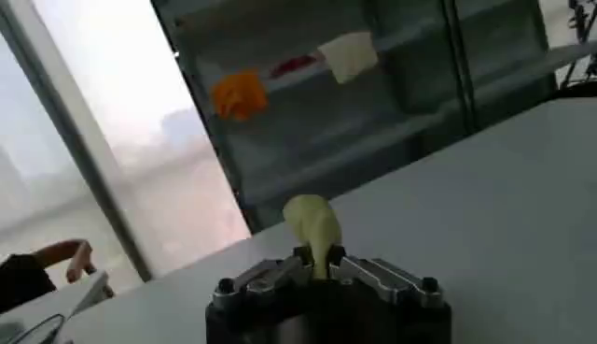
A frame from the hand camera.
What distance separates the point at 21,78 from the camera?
Estimated at 147.1 cm.

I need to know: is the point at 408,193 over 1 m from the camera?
no

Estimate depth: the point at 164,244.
That's 174.6 cm.

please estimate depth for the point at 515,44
That's 177.7 cm.

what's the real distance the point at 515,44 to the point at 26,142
Around 270.3 cm.

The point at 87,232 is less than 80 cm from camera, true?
no

